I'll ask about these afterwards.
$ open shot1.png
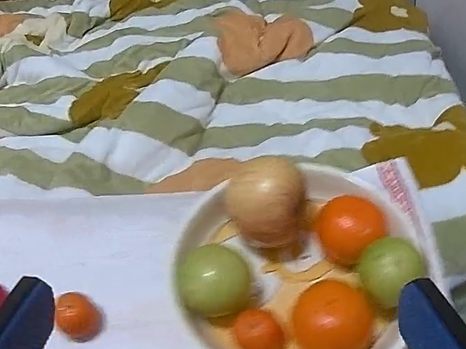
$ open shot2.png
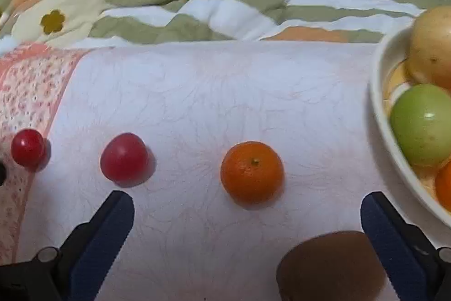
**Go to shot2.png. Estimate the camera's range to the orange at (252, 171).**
Around 6.0 in.

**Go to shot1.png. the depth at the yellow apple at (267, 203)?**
Around 12.1 in.

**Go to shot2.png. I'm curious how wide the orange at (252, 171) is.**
Around 1.4 in.

